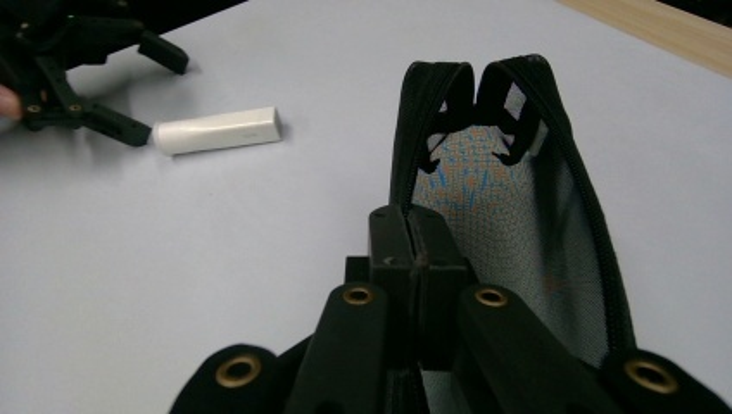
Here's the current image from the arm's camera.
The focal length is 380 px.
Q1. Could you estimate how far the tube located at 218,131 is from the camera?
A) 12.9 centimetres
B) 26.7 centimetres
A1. B) 26.7 centimetres

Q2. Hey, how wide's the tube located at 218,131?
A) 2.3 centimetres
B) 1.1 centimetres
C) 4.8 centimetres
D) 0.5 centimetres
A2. A) 2.3 centimetres

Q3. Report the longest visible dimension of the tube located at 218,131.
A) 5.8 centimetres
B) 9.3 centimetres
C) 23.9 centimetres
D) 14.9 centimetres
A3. B) 9.3 centimetres

